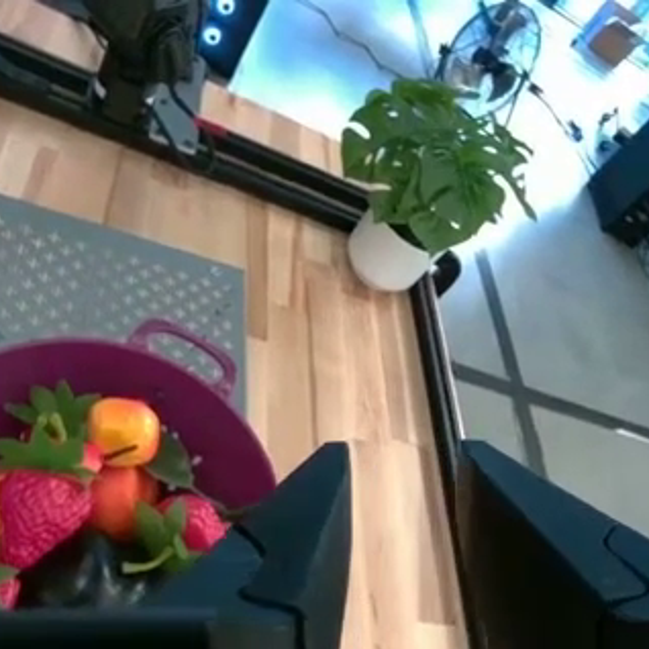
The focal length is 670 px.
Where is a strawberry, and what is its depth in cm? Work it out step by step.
Pixel: (41, 498)
Endpoints: (36, 429), (46, 551)
Size in the image = √((46 − 36)² + (551 − 429)²) = 122 px
Physical size ≈ 4.6 cm
Depth = focal length × physical size / size in the image = 670 × 4.6 / 122 = 25.3 cm
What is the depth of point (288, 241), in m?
0.740
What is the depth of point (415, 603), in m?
0.551
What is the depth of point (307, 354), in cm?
65.3
